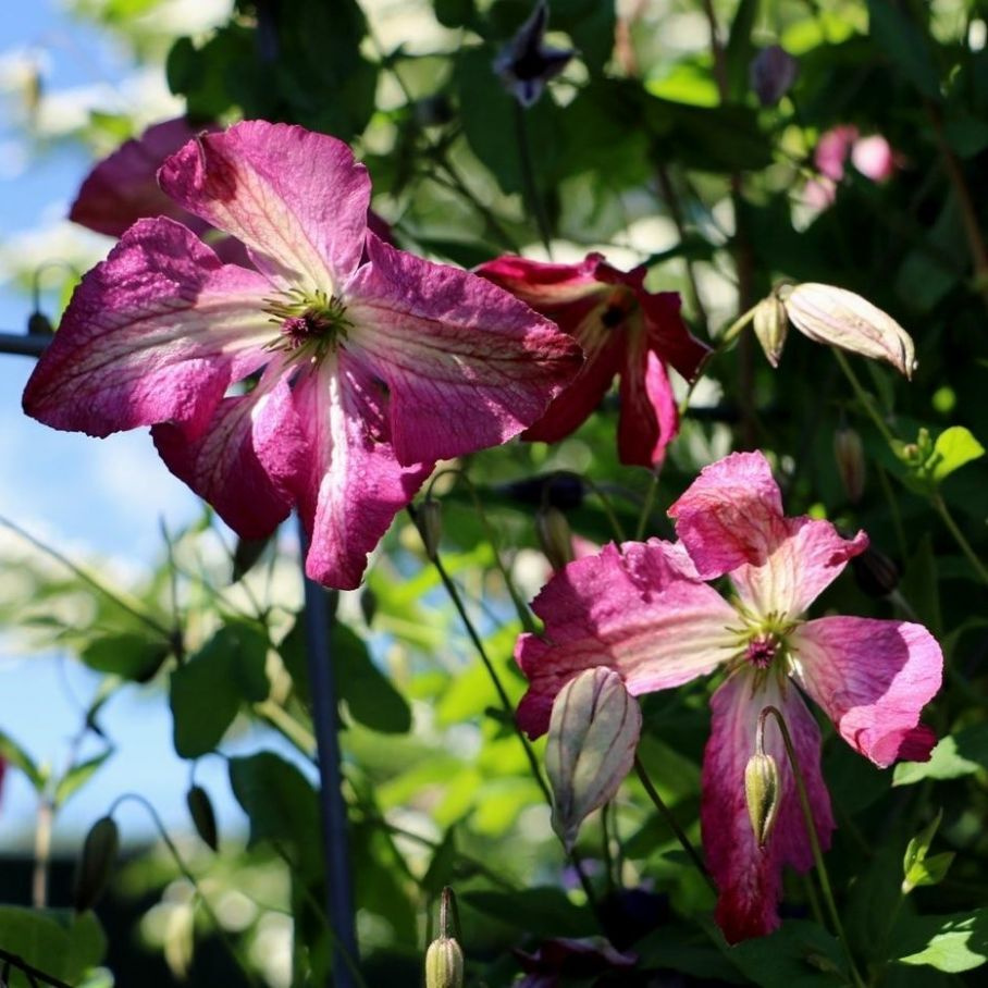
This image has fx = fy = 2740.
What is the true length of the veined petal located at 730,807, not its size in pixels? Answer: ~3.9cm.
What distance separates the flower stem located at 672,823 from the camera? Answer: ~41.7cm.
Work out how far the dark metal rod located at 331,780 is from the clematis flower located at 294,347. Answer: ~8.1cm.
Work out which of the dark metal rod located at 331,780 and the elongated pointed bud located at 589,746 is closer to the camera. Answer: The elongated pointed bud.
Teleop here, how wide is the veined petal located at 730,807 so I can set the jaws? Answer: ~1.9cm.
Which of the two, the veined petal located at 730,807 or the thin green stem located at 531,178, is further from the camera? Answer: The thin green stem.
The clematis flower located at 294,347 less wide than 10cm? Answer: Yes.
